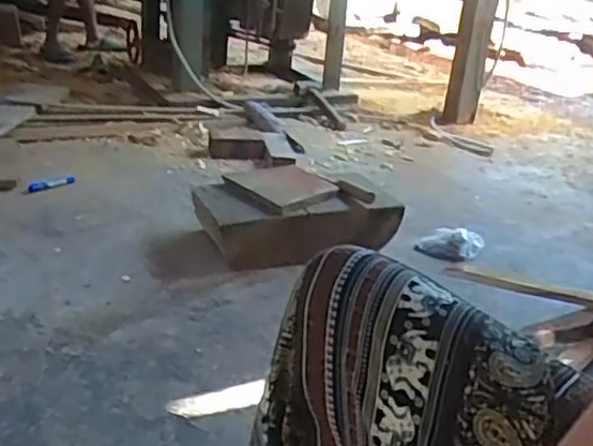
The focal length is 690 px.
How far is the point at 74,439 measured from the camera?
100.2 centimetres

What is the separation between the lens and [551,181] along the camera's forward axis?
7.705 ft

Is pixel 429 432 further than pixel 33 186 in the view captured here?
No

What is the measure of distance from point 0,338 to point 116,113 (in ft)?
5.065

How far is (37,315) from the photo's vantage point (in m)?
1.302

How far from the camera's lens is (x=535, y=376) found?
43.6 cm

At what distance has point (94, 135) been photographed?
7.706ft

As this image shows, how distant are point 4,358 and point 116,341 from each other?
187 mm

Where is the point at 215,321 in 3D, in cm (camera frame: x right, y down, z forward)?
(-15.7, 19.0, 133.8)

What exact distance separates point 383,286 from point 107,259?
3.790ft

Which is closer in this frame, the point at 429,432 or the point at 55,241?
the point at 429,432

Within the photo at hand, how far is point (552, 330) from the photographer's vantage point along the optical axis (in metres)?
1.276

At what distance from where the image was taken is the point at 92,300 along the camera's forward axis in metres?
1.378

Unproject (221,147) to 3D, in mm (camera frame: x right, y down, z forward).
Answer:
(-247, -247, 2244)

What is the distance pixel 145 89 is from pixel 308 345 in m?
2.515

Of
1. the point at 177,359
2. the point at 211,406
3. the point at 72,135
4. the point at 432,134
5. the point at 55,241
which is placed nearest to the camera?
the point at 211,406

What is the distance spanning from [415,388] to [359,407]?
0.149ft

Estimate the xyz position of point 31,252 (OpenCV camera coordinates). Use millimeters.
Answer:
(-601, 67, 1553)

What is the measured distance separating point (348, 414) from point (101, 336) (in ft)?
2.857

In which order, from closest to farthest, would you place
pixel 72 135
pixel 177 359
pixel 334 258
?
pixel 334 258
pixel 177 359
pixel 72 135

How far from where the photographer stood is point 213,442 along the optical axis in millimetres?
1027

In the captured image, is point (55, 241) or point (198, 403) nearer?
point (198, 403)

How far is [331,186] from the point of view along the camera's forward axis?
1649 mm
